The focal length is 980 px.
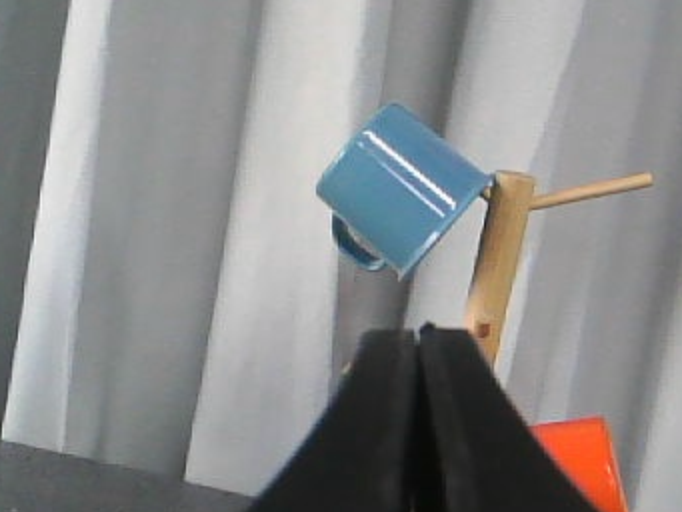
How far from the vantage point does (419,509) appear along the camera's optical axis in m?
0.10

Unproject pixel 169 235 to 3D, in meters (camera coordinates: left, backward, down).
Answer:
(0.121, -0.709, -0.015)

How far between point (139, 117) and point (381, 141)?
0.24 metres

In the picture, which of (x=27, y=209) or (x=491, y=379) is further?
(x=27, y=209)

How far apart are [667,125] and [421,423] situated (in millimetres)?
586

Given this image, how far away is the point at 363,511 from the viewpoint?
0.08 metres

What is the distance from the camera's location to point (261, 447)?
0.72 meters

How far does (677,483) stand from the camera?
0.67 metres

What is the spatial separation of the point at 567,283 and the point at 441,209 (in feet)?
0.68

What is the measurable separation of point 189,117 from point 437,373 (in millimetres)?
608

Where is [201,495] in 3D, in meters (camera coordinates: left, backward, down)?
(0.097, -0.721, 0.166)

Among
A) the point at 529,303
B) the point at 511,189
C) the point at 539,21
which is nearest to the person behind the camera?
the point at 511,189

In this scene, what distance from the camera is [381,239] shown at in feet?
1.63

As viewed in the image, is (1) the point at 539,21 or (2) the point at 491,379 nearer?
(2) the point at 491,379

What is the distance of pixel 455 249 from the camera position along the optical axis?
2.192 feet

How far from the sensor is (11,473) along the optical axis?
0.71 meters

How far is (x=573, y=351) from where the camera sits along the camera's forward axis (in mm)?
675

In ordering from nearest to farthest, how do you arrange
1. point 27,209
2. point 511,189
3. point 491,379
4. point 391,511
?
1. point 391,511
2. point 491,379
3. point 511,189
4. point 27,209

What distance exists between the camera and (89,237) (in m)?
0.69

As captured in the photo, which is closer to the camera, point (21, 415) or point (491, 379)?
point (491, 379)

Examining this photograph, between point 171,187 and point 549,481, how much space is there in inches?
25.07

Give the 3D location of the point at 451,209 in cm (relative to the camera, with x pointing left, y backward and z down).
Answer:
(-5.4, -48.1, -2.3)

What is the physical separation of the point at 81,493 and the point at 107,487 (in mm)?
18
